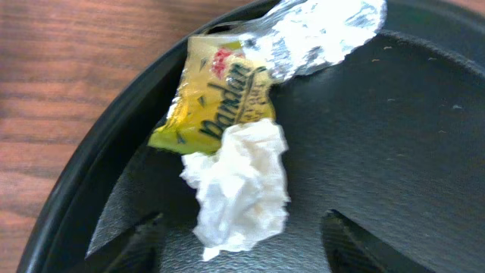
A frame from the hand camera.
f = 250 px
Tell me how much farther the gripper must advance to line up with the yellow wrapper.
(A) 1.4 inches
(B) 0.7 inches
(A) 1.4 inches
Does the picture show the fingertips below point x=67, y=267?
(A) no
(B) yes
(A) no
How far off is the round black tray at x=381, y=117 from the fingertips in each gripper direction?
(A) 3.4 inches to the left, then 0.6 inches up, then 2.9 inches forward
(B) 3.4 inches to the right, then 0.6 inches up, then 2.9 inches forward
(B) 3.4 inches to the right, then 0.6 inches up, then 2.9 inches forward
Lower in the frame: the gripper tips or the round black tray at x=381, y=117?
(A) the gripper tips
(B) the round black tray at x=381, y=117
(A) the gripper tips
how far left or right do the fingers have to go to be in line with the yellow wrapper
0.4 inches to the left
